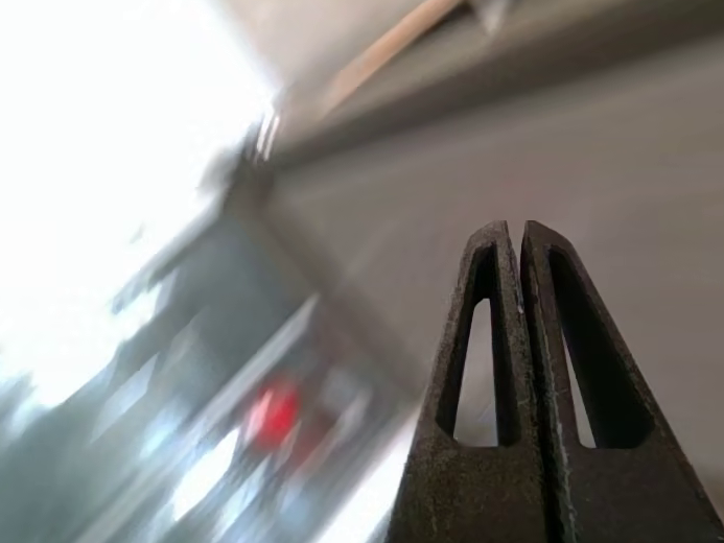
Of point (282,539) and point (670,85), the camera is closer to point (670,85).
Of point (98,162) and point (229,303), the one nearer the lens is point (98,162).
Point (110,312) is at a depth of 60.4 cm.
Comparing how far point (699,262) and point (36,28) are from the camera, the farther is point (36,28).
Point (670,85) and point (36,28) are 45.8 cm apart.
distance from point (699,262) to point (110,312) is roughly 47.4 cm
